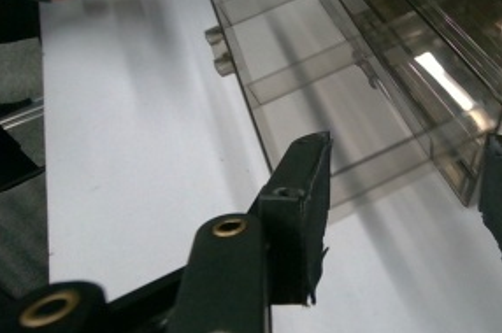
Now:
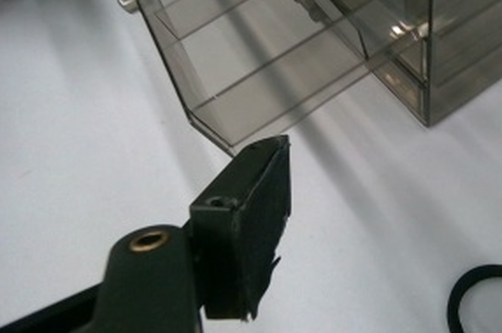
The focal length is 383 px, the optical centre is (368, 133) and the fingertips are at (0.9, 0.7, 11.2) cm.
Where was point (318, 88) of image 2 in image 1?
[385, 179]
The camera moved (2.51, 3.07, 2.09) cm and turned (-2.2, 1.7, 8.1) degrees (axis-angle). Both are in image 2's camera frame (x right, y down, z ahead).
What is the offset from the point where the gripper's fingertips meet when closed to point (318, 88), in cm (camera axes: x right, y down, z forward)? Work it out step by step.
Same point in image 1: (385, 179)
Lens distortion: small
Without the rotation = (385, 179) rotated by (2.2, -1.7, -8.1) degrees = (379, 162)
Disparity in y = 162 − 88 = 74 px
Pixels from centre = 162 − 133 = 29 px
Depth = (focal length × move down − pixels from centre × move ahead) / disparity = (383 × 3.07 − 29 × 2.09) / 74 = (1175.81 − 60.61) / 74 = 1115.2 / 74 = 15.1 cm
Right of the camera = (x − centre x) × depth / focal length = (318 − 368) × 15.1 / 383 = -2.0 cm
Down from the camera = (y − centre y) × depth / focal length = (88 − 133) × 15.1 / 383 = -1.8 cm
From the fingertips = (right, down, depth) − fingertips = (-2.0, -1.8, 15.1) − (0.9, 0.7, 11.2) = (-2.9, -2.5, 3.9) cm
Is that point where the fingertips would close? no
